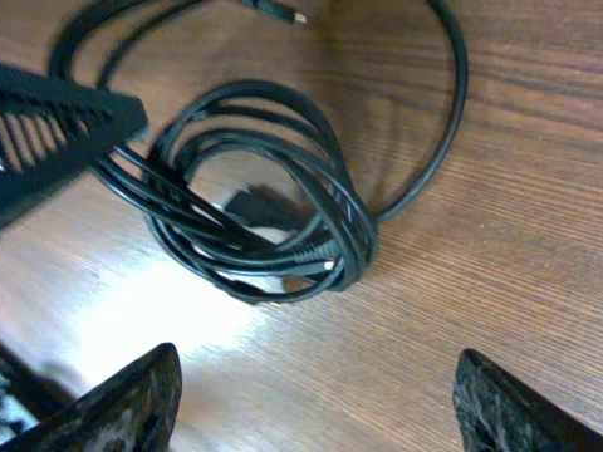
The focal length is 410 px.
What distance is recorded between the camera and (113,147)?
0.600 ft

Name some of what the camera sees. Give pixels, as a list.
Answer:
- cables [298,245]

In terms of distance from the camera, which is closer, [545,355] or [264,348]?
[545,355]

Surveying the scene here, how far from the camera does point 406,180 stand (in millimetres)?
211

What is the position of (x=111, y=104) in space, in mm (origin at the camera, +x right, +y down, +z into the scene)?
(-85, -54, 185)

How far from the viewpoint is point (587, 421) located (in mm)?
173

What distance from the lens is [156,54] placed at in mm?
306

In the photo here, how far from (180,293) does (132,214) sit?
0.257ft

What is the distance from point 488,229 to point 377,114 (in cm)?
8.2

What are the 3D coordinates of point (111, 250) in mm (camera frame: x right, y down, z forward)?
(-160, 21, 351)

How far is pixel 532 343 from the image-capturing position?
0.184m

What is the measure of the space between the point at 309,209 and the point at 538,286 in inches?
4.98

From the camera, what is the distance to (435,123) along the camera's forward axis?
20.1cm

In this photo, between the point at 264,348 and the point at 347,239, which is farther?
the point at 264,348

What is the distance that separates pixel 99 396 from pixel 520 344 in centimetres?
18.1

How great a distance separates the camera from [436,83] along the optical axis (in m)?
0.199

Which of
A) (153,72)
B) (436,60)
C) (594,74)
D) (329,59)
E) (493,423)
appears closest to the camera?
(493,423)

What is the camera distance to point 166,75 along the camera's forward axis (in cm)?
30.2
